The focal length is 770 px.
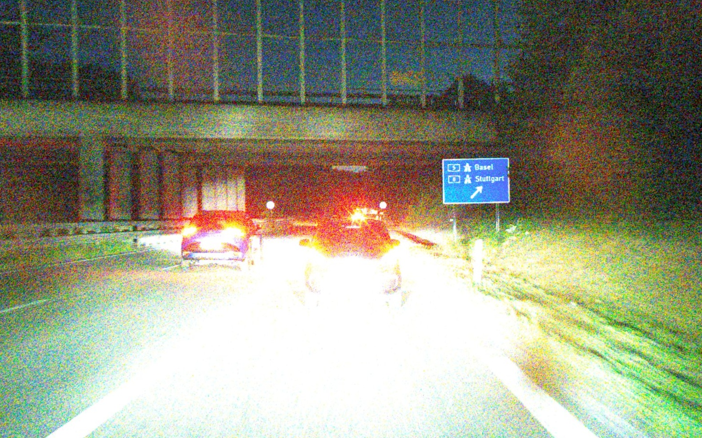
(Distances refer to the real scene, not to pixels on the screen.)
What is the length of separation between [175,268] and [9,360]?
1398 centimetres

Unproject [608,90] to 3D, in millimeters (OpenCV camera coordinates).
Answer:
(6970, -3318, 20974)

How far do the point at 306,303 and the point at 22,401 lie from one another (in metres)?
7.67

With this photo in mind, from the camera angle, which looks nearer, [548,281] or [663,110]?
[548,281]

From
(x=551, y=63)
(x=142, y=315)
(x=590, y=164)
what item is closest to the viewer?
(x=142, y=315)

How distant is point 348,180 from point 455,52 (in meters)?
27.8

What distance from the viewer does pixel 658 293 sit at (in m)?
14.3

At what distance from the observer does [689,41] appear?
68.3 ft

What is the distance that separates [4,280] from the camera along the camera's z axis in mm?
17086

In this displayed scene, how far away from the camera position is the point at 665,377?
269 inches

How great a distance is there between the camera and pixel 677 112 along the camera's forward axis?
18.7m

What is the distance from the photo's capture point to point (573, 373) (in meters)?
7.32

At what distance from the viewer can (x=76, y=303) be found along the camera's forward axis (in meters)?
12.8

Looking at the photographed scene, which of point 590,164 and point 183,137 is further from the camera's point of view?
point 183,137

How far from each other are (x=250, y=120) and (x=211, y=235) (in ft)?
51.1

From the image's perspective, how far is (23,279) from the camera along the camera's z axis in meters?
17.5

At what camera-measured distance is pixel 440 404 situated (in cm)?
637

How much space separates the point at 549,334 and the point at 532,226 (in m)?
21.5

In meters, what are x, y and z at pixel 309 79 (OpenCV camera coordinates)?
(-1.93, -6.22, 36.01)

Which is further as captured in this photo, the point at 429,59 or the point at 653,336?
the point at 429,59

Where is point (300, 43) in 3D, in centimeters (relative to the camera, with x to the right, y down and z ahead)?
(-233, -775, 3567)

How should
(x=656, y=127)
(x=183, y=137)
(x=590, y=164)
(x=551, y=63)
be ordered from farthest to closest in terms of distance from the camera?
(x=183, y=137)
(x=551, y=63)
(x=590, y=164)
(x=656, y=127)

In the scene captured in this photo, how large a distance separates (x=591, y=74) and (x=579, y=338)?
14.0m
